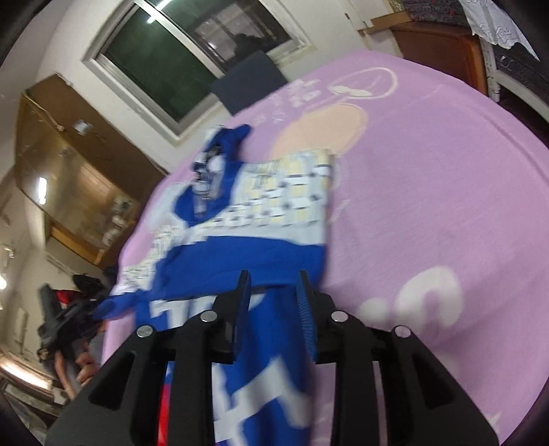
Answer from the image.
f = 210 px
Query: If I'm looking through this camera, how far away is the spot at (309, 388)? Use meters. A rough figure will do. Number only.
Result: 0.11
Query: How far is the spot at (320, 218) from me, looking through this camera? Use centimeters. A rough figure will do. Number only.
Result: 17
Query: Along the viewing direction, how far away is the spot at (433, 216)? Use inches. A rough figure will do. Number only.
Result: 5
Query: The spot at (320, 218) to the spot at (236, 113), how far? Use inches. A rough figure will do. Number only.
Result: 46
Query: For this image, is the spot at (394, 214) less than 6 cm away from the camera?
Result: no
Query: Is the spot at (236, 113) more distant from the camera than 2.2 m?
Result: no
